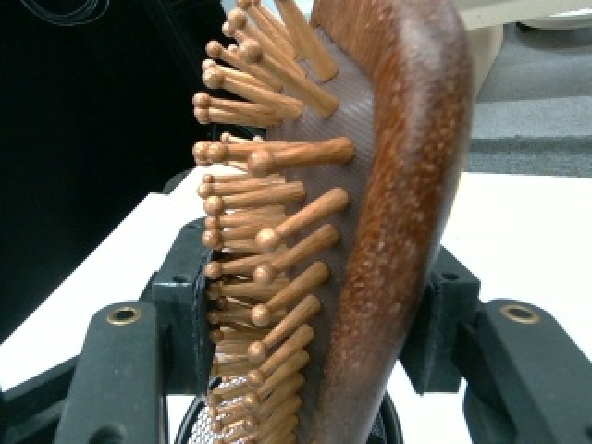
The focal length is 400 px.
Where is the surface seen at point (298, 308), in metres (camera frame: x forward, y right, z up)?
(0.081, 0.000, -0.017)

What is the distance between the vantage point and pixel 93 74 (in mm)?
1201

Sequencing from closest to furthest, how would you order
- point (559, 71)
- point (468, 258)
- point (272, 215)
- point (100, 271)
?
point (272, 215) → point (468, 258) → point (100, 271) → point (559, 71)

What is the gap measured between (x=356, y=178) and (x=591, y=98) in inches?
60.41

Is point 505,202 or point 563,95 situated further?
point 563,95

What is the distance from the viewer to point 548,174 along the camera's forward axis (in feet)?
3.71

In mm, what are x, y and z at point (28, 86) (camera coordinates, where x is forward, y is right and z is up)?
(1054, -744, 380)

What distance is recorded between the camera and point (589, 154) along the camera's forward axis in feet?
3.72

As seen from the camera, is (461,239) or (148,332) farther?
(461,239)

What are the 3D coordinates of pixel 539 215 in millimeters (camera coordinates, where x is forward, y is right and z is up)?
(303, 174, 5)

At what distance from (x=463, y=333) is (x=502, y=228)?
0.826ft

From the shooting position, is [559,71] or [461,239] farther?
[559,71]

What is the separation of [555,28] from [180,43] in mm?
1305

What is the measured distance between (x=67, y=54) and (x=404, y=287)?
1.37 metres

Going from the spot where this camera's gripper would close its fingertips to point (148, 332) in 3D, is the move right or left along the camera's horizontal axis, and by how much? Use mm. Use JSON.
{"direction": "left", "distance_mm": 25}

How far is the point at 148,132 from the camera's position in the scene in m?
1.39

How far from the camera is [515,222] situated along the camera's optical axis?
304 millimetres

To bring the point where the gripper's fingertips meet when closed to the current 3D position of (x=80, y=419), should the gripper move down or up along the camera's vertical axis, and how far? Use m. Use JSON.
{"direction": "down", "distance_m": 0.017}

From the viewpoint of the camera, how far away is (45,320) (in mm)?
416

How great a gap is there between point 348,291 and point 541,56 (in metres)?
1.81

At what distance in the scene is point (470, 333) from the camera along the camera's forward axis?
0.08 meters

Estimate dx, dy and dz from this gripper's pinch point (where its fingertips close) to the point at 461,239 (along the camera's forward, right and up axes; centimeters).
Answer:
(19.3, 12.2, -0.4)

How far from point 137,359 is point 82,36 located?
138.7cm

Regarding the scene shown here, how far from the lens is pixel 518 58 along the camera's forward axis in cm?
157.1

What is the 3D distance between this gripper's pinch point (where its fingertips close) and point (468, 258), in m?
0.21

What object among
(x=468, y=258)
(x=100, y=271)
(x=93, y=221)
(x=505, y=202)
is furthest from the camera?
(x=93, y=221)

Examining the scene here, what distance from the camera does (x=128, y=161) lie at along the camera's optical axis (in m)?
1.35
